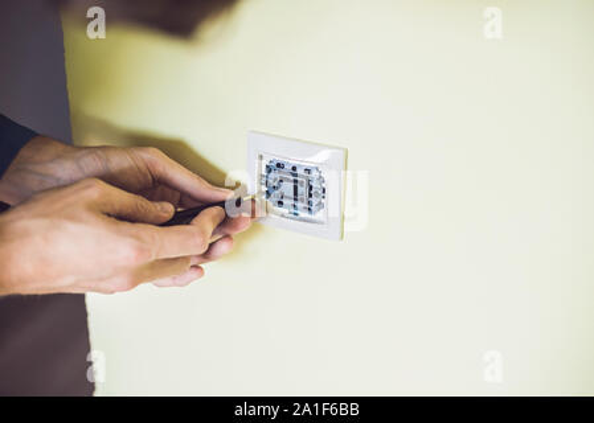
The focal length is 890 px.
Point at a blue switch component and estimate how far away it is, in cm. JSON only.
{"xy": [294, 188], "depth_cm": 79.5}
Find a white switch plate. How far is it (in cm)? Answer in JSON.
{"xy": [300, 184], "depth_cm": 78.8}
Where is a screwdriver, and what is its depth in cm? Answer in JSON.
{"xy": [196, 210], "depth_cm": 80.2}
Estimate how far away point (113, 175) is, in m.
0.830
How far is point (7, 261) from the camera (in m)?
0.736
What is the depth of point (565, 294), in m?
0.717
